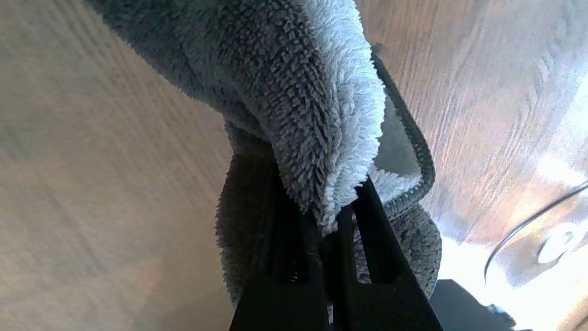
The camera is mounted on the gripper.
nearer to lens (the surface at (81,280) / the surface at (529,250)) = surface at (81,280)
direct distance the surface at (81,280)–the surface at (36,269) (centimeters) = 3.8
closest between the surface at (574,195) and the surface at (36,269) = surface at (36,269)
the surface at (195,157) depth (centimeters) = 30.7
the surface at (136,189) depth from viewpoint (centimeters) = 29.5
